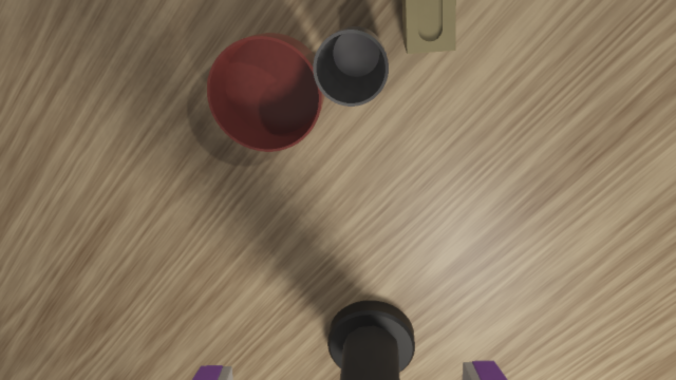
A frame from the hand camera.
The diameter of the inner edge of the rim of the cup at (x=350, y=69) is 4.7 centimetres.
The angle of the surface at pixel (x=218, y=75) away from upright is 2°.
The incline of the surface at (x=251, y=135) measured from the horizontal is 87°.
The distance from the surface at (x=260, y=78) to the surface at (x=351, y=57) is 7.9 centimetres.
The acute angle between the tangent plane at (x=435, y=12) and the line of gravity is 90°.
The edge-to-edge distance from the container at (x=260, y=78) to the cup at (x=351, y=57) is 0.6 centimetres.
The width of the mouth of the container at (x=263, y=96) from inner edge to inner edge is 8.7 centimetres.
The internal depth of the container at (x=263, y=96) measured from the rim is 3.8 centimetres.
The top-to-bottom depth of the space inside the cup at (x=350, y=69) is 7.5 centimetres.
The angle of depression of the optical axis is 66°.
